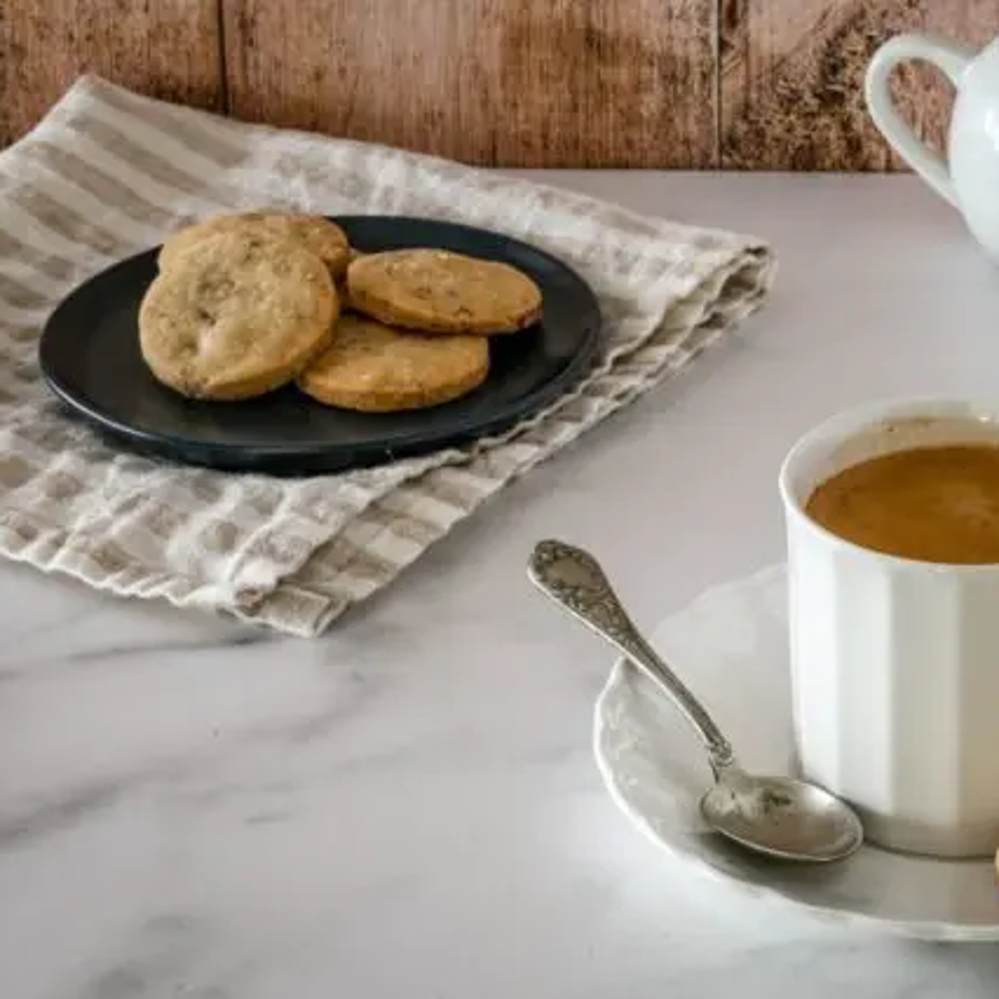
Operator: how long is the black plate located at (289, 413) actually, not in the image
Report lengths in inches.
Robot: Roughly 5.8 inches.
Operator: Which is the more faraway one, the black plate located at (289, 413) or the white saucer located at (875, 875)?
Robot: The black plate is deeper.
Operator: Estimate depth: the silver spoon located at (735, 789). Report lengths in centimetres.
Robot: Somewhere near 73.6 centimetres.
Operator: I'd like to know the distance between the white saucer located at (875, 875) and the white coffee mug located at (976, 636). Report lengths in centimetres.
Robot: ~5.6 centimetres
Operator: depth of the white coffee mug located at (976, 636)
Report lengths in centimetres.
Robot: The white coffee mug located at (976, 636) sits about 70.9 centimetres away.
